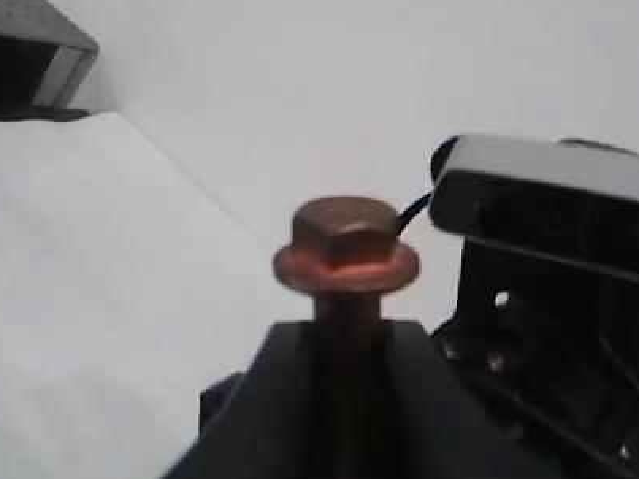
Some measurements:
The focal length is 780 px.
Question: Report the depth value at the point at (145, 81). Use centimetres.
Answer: In camera coordinates, the point at (145, 81) has a depth of 83.1 centimetres.

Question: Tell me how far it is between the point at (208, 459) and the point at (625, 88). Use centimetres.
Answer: The Euclidean distance from the point at (208, 459) to the point at (625, 88) measures 66.6 centimetres.

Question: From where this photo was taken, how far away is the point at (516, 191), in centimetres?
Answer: The point at (516, 191) has a depth from the camera of 19.4 centimetres.

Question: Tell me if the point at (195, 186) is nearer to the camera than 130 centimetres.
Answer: Yep.

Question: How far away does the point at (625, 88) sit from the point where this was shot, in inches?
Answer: From the lens, the point at (625, 88) is about 26.3 inches away.

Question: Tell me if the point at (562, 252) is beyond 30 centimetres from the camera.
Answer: Nope.

